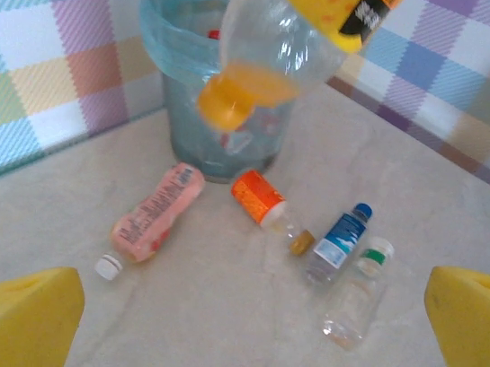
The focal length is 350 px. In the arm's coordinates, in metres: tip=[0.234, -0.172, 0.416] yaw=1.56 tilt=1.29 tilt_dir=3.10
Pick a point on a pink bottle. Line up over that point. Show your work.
Pink bottle: pixel (137, 236)
Where the gripper would land: below the picture
Error right in the picture ≈ -0.120 m
Error up in the picture ≈ 0.233 m
Picture right, in the arm's axes = (cos(yaw), sin(yaw)) = (cos(1.56), sin(1.56)) = (0.011, 1.000)
Picture up, in the arm's axes = (-sin(yaw), cos(yaw)) = (-1.000, 0.011)
Move = error right × picture right + error up × picture up = -0.120 × (0.011, 1.000) + 0.233 × (-1.000, 0.011) = (-0.234, -0.117) m
New position = tip + move = (0.234, -0.172) + (-0.234, -0.117) = (0.000, -0.289) m
Length of the move = √((-0.234)² + (-0.117)²) = 0.262 m
Already lined up (within 0.02 m)? 0.262 ≥ 0.02, so no
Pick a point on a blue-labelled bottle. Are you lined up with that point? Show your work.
Blue-labelled bottle: pixel (329, 255)
Where the gripper would land: below the picture
Error right in the picture ≈ 0.148 m
Error up in the picture ≈ 0.226 m
Picture right, in the arm's axes = (cos(yaw), sin(yaw)) = (cos(1.56), sin(1.56)) = (0.011, 1.000)
Picture up, in the arm's axes = (-sin(yaw), cos(yaw)) = (-1.000, 0.011)
Move = error right × picture right + error up × picture up = 0.148 × (0.011, 1.000) + 0.226 × (-1.000, 0.011) = (-0.224, 0.150) m
New position = tip + move = (0.234, -0.172) + (-0.224, 0.150) = (0.010, -0.022) m
Length of the move = √((-0.224)² + 0.150²) = 0.270 m
Lined up (within 0.02 m)? 0.270 ≥ 0.02, so no
